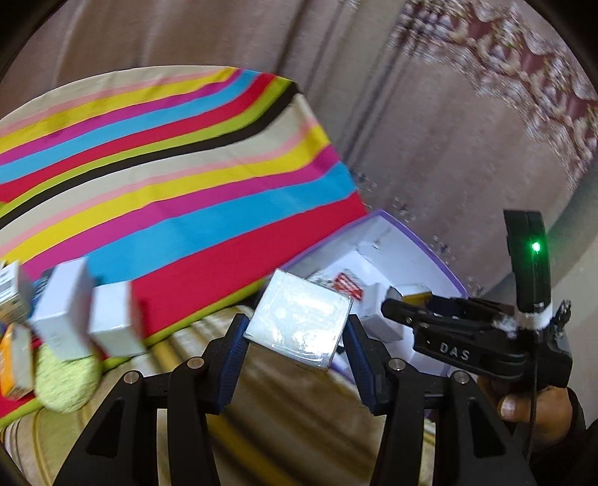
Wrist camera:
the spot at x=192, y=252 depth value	234 millimeters
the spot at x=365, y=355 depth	83 millimeters
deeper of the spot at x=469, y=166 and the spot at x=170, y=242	the spot at x=469, y=166
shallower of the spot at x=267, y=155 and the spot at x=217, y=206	the spot at x=217, y=206
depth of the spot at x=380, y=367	75 millimeters
